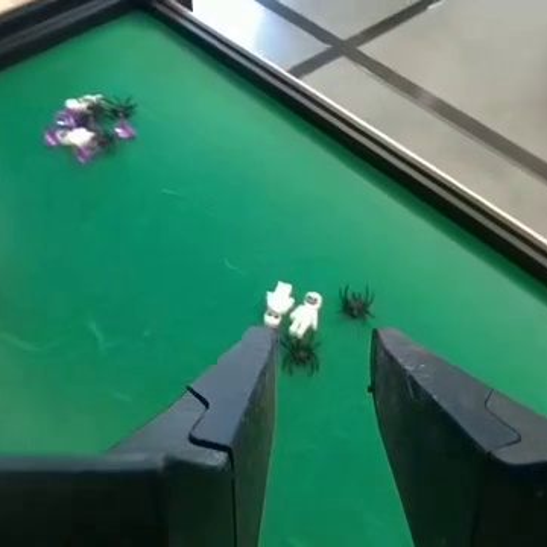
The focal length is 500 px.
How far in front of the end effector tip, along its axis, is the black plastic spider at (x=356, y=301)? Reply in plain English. The approach depth from the fingertips to the black plastic spider at (x=356, y=301) is about 24.4 centimetres.
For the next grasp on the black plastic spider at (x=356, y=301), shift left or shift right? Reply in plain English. In this image, the black plastic spider at (x=356, y=301) sits on the gripper's right.
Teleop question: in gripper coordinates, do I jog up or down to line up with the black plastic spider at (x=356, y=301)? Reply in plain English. In the end effector's frame, pointing straight at the black plastic spider at (x=356, y=301) requires the gripper to move down.
